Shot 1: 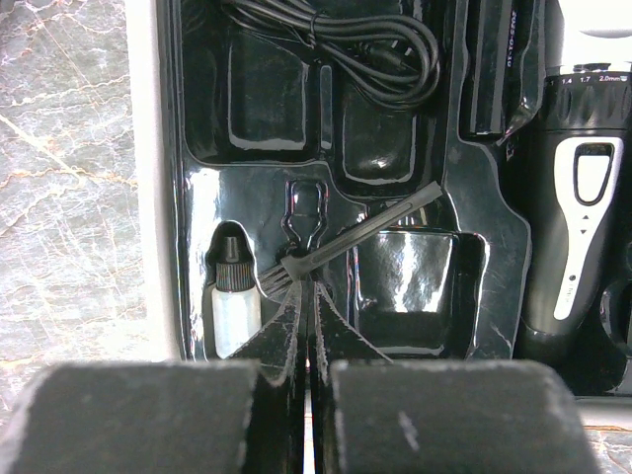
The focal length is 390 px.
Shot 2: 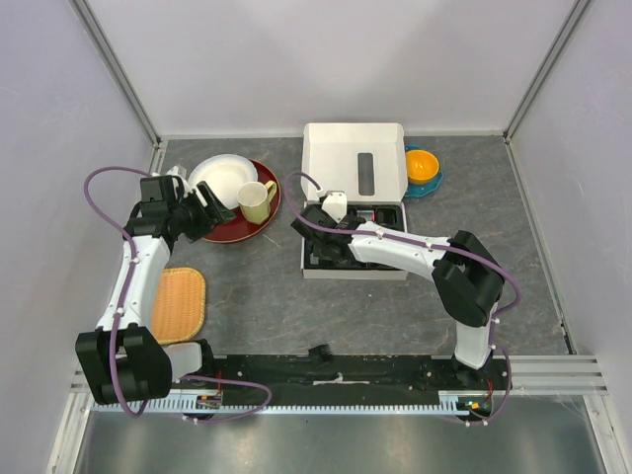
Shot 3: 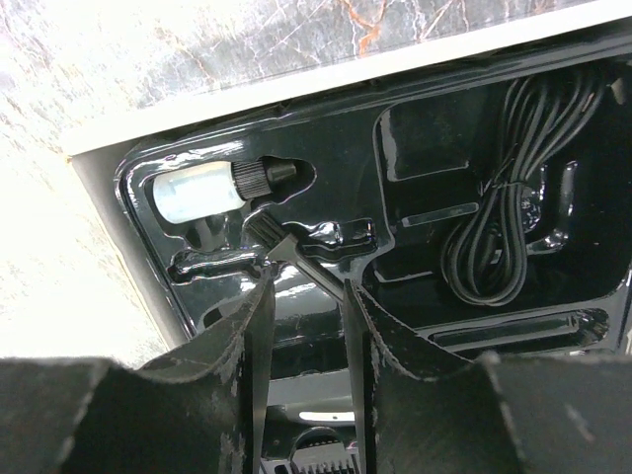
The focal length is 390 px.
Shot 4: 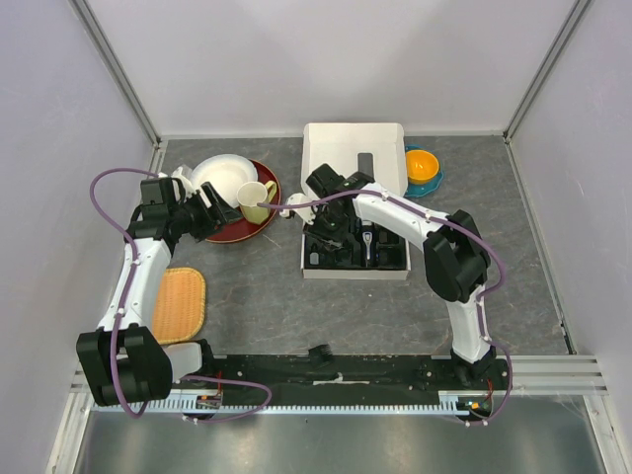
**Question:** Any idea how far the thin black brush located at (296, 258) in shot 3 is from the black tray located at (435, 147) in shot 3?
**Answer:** As the crow flies, the thin black brush located at (296, 258) in shot 3 to the black tray located at (435, 147) in shot 3 is 0.083m.

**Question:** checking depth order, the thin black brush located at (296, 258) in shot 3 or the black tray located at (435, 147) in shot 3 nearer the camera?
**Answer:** Of the thin black brush located at (296, 258) in shot 3 and the black tray located at (435, 147) in shot 3, nearest the camera position is the thin black brush.

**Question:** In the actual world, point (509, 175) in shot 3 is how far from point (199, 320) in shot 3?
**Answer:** The estimated distance from point (199, 320) in shot 3 to point (509, 175) in shot 3 is 0.148m.

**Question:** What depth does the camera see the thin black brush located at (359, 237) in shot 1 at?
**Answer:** From the lens, the thin black brush located at (359, 237) in shot 1 is about 0.153m away.

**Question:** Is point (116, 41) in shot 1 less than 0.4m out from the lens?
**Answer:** yes

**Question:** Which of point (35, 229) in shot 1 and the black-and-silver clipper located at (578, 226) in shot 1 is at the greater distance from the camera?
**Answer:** Comparing the black-and-silver clipper located at (578, 226) in shot 1 and point (35, 229) in shot 1, the more distant object is point (35, 229) in shot 1.

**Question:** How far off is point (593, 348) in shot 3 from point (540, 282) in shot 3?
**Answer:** In the real scene, point (540, 282) in shot 3 and point (593, 348) in shot 3 are separated by 0.040m, point to point.

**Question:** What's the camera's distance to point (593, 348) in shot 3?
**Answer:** Point (593, 348) in shot 3 is at a depth of 0.179m.

